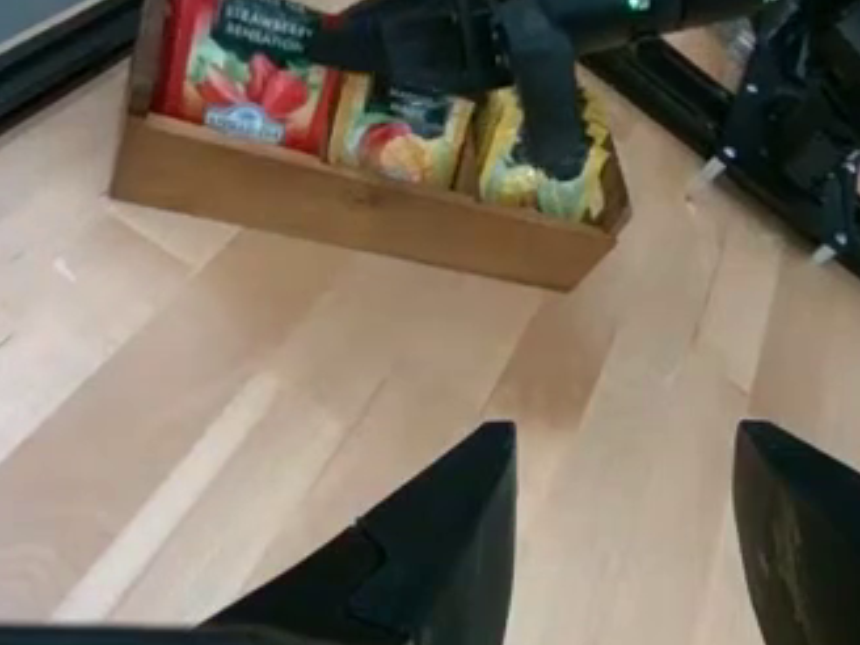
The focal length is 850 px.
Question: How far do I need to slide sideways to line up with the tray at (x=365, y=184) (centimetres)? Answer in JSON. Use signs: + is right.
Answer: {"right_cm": -8.4}

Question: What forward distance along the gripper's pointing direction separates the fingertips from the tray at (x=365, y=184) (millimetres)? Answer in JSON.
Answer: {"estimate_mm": 289}

